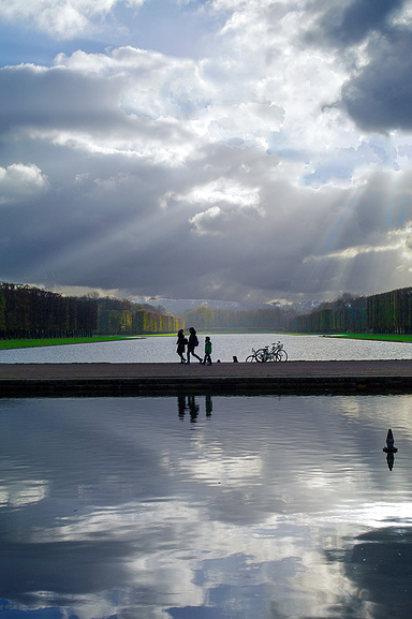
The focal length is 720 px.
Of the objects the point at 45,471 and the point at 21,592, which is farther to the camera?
the point at 45,471

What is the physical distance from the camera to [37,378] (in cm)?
3018

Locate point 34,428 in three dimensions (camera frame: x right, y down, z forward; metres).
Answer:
(-4.17, 2.90, 17.57)

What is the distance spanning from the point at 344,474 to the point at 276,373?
71.0 feet

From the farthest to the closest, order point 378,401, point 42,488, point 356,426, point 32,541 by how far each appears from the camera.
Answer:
point 378,401 > point 356,426 > point 42,488 > point 32,541

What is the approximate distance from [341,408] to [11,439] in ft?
33.9

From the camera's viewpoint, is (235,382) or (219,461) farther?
(235,382)

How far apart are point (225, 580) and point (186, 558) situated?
0.81m

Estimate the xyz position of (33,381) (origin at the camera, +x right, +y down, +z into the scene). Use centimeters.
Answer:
(-668, 280, 2801)

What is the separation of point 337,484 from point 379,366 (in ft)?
96.3

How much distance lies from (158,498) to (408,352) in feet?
217

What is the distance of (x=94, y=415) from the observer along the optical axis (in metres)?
20.3

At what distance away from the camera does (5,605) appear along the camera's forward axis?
242 inches

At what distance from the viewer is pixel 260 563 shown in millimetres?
7217

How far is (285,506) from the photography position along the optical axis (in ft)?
31.3

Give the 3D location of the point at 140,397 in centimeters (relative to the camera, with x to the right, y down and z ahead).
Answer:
(-239, 320, 2618)

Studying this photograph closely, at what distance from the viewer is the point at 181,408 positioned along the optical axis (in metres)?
22.3

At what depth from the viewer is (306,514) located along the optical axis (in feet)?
30.0

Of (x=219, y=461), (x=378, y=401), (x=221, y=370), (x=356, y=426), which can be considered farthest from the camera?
(x=221, y=370)

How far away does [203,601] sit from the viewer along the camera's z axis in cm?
621

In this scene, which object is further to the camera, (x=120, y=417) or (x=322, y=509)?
(x=120, y=417)

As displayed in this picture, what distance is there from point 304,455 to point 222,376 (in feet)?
61.1

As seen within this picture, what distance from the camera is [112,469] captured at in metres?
12.3
